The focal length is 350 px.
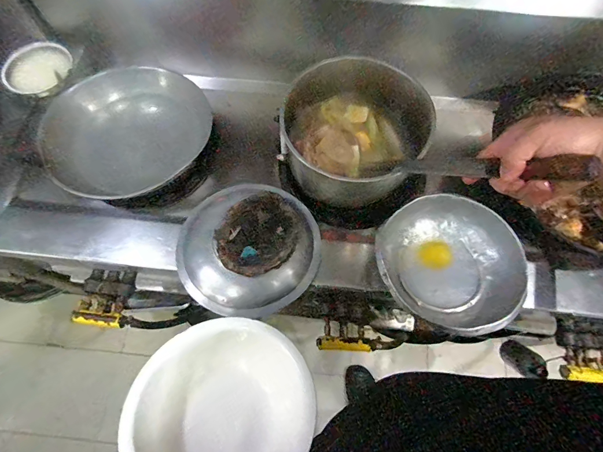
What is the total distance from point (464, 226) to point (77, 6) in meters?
1.012

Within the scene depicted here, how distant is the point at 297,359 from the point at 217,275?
26.2 centimetres

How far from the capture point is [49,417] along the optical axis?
50.22 inches

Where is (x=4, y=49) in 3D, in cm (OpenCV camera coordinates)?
(-70.8, -42.2, 83.4)

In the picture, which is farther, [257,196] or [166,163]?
[166,163]

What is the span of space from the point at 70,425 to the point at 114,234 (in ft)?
3.335

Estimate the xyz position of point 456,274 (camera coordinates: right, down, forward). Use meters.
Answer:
(0.317, 0.099, 0.714)

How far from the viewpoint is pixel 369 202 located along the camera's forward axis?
67.9cm

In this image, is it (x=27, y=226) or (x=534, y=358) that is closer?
(x=27, y=226)

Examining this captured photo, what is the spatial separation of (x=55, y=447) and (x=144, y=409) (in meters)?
1.152

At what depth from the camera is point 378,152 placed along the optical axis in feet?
2.484

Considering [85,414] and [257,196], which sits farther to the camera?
[85,414]

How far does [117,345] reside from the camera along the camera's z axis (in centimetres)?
143.7

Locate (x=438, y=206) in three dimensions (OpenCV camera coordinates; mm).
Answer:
(287, -40, 729)

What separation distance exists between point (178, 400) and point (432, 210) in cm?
58.3

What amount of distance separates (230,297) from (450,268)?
0.453 m

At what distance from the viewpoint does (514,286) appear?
0.653m

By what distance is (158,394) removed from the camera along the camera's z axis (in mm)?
504

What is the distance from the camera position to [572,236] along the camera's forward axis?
2.173 ft

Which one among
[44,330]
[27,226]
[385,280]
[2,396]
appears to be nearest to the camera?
[385,280]

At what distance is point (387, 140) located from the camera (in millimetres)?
763

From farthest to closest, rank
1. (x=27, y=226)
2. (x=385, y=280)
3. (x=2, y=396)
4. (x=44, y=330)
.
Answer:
1. (x=44, y=330)
2. (x=2, y=396)
3. (x=27, y=226)
4. (x=385, y=280)

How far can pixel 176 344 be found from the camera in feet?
1.755
